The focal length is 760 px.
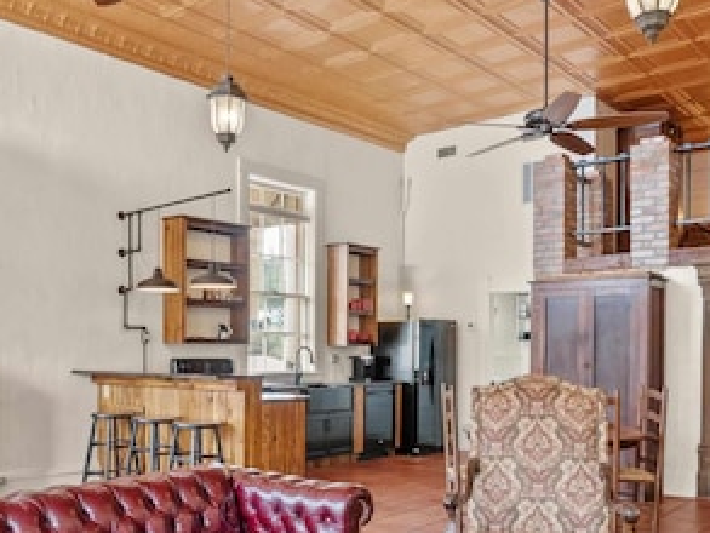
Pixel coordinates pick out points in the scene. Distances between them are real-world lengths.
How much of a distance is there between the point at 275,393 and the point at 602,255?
3.88 m

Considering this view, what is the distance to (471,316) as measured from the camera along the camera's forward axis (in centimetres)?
972

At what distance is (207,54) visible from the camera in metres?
7.78

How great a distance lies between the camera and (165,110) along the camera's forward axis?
25.3 ft

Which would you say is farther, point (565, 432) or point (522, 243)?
point (522, 243)

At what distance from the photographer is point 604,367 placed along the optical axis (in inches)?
289

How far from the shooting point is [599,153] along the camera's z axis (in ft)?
29.6

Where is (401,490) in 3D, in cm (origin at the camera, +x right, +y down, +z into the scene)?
(43, 216, 710)

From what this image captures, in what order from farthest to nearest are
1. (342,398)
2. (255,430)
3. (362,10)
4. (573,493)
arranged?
(342,398) → (362,10) → (255,430) → (573,493)

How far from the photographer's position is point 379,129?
10101mm

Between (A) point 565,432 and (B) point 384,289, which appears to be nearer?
(A) point 565,432

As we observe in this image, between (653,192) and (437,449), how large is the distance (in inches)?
157

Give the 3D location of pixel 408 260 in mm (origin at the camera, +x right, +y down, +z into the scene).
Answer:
(697, -36, 10480)

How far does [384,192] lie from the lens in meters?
10.4

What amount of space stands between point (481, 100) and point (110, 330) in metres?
5.06

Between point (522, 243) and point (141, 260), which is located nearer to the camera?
point (141, 260)

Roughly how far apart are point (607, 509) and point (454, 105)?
6.66 metres

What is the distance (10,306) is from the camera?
245 inches

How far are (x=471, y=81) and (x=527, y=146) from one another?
1.25m

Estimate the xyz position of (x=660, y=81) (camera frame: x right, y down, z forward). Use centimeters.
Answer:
(314, -186, 844)

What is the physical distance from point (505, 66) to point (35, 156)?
4.72 m

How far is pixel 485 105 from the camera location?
9.47m

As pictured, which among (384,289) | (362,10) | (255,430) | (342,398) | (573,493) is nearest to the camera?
(573,493)
